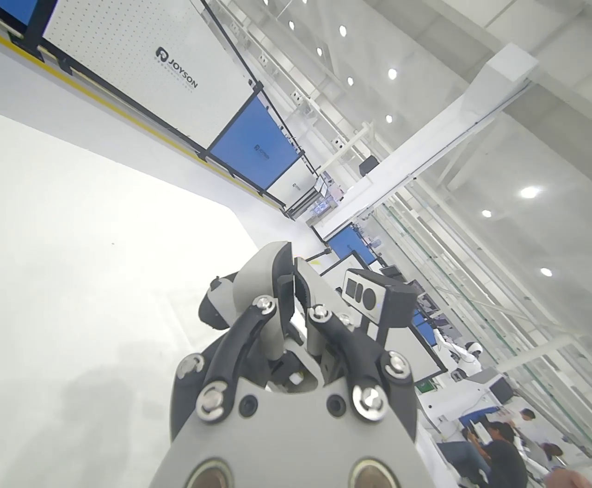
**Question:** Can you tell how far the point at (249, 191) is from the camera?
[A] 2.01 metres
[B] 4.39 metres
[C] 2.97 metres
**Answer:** C

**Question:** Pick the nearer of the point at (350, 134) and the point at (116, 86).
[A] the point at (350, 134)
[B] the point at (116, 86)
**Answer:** B

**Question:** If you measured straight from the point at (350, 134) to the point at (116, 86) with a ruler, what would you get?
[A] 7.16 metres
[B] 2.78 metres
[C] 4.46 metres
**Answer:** C

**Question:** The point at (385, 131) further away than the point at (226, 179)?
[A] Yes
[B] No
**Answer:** A

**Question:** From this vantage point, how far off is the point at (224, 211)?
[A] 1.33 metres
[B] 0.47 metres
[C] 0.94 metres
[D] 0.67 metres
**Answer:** D

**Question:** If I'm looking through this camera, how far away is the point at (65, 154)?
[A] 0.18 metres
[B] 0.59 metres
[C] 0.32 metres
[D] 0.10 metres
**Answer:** C

